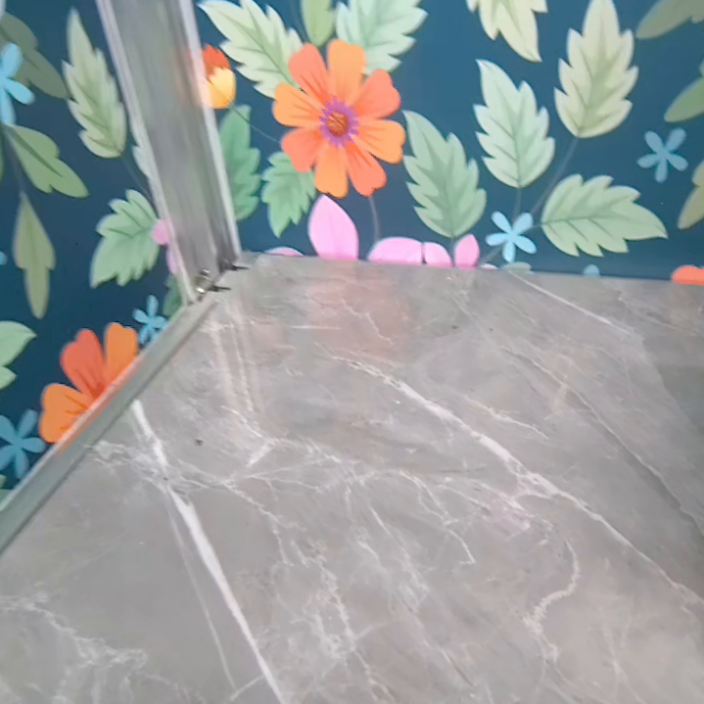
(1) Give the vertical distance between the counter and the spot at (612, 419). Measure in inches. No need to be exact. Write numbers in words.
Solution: Zero inches.
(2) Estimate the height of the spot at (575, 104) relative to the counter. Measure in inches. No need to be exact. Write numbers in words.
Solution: Three inches.
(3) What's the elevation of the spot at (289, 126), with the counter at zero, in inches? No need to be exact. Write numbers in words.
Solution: Three inches.
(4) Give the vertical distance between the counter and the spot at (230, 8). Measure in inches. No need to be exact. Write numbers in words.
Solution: Five inches.
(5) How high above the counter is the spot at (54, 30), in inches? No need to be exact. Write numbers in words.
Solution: Five inches.
